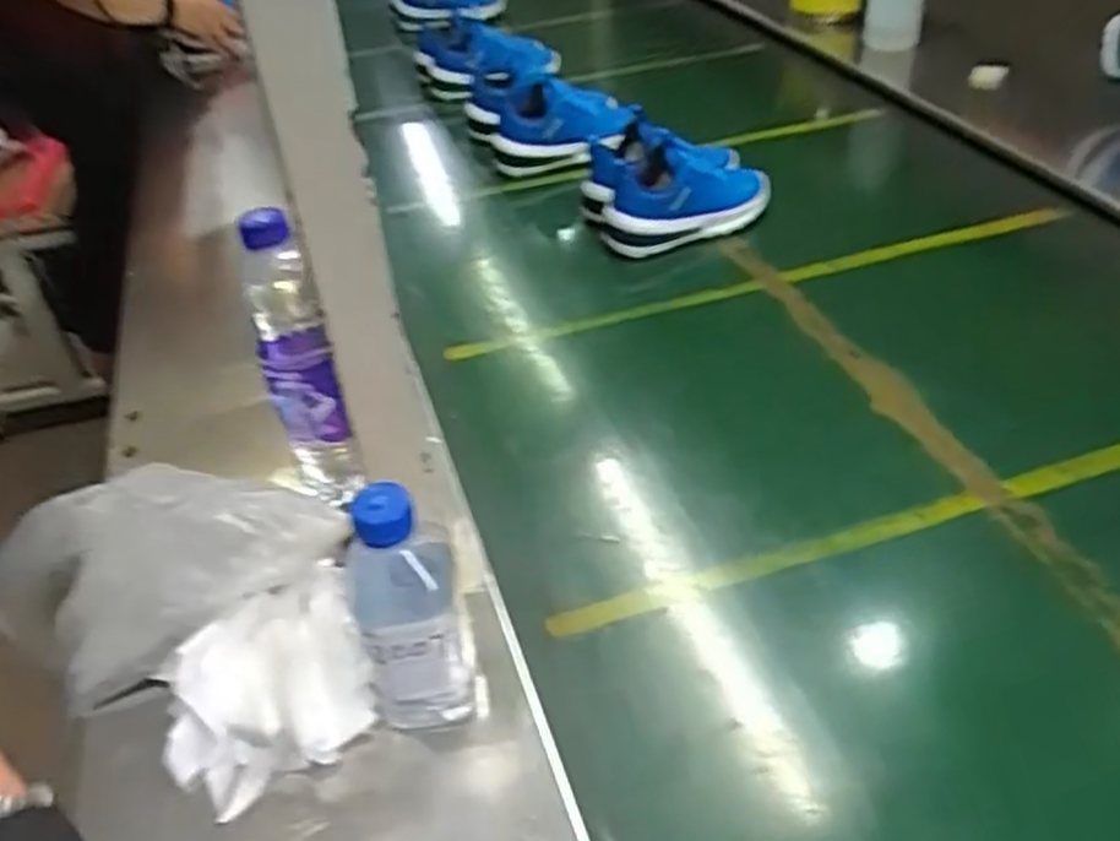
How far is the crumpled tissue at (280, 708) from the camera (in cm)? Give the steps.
Opposite edges: (163, 757), (361, 643)
Physical size ≈ 13.9 cm
Size in pixels = √((361 - 163)² + (757 - 643)²) = 228 px
Focal length ≈ 920 px
Distance = focal length × physical size / size in pixels = 920 × 13.9 / 228 = 56.1 cm
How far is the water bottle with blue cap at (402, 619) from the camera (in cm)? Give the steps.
Opposite edges: (386, 481), (425, 729)
Physical size ≈ 14.1 cm
Size in pixels = √((425 - 386)² + (729 - 481)²) = 251 px
Distance = focal length × physical size / size in pixels = 920 × 14.1 / 251 = 51.7 cm
